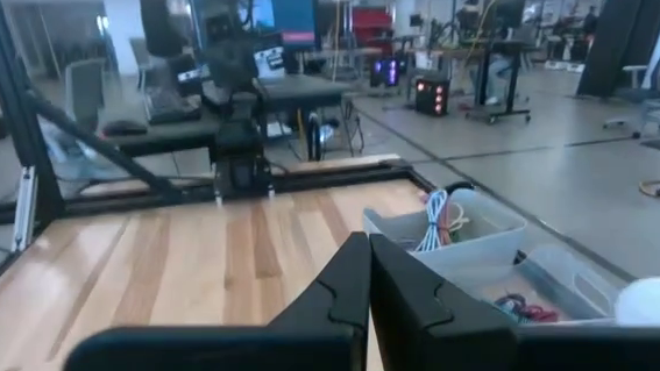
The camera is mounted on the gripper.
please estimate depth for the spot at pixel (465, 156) 3.39 meters
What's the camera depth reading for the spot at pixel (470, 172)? 3.04 meters
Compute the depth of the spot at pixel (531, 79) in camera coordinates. 5.16 meters
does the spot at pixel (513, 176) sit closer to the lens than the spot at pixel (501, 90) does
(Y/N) Y
